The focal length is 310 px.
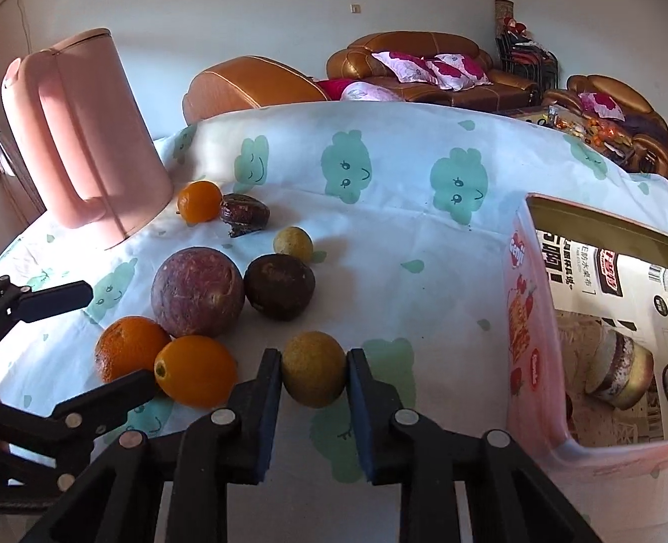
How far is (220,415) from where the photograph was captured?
0.243 ft

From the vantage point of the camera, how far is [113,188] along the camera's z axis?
0.227m

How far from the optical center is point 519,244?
14.8cm

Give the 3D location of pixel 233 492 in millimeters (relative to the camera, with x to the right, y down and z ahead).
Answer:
(-41, 94, 101)

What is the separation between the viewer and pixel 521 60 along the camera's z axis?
2.499 meters

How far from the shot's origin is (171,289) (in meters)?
0.132

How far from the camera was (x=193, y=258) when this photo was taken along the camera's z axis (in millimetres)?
139

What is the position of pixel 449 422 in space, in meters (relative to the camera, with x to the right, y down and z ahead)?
(0.052, 0.065, 0.117)

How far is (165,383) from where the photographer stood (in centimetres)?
10.9

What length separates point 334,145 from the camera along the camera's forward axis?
0.798 ft

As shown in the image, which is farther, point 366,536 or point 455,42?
point 455,42

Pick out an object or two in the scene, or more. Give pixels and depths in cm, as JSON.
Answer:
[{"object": "tabletop", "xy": [408, 285], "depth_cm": 17.6}, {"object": "dark round fruit", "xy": [279, 286], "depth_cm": 15.9}, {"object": "small yellow-green fruit", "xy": [314, 369], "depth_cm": 10.7}, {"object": "open pink tin", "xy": [528, 335], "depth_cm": 11.5}]

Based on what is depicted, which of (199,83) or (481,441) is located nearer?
(481,441)

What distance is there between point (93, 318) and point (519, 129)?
36.4 cm

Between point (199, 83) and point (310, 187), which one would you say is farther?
point (199, 83)

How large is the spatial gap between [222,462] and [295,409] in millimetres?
71

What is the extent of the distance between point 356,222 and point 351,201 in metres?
0.028

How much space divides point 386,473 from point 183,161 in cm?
36.6
